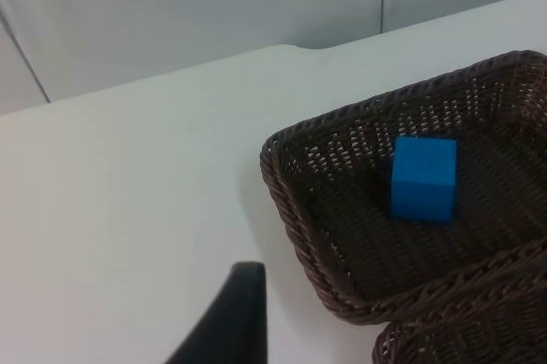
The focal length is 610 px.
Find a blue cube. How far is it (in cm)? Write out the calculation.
Position in the image: (424, 173)
Endpoints: (421, 218), (427, 137)
Span in the image = sqrt((427 - 421)**2 + (218 - 137)**2) = 81 px
True span ~ 6.8 cm
Depth = focal length * true span / span in the image = 610 * 6.8 / 81 = 51.2 cm
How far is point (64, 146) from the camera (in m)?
0.64
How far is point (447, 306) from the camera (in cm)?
42.7
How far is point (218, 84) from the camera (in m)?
0.69
